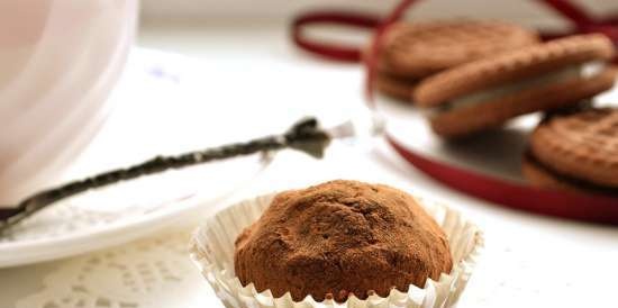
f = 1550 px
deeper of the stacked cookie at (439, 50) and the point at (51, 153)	The stacked cookie at (439, 50).
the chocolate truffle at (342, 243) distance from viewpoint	0.256 m.
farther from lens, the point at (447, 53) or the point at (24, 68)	The point at (447, 53).
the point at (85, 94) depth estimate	0.289 m.
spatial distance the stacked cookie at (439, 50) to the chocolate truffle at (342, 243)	0.156 m.
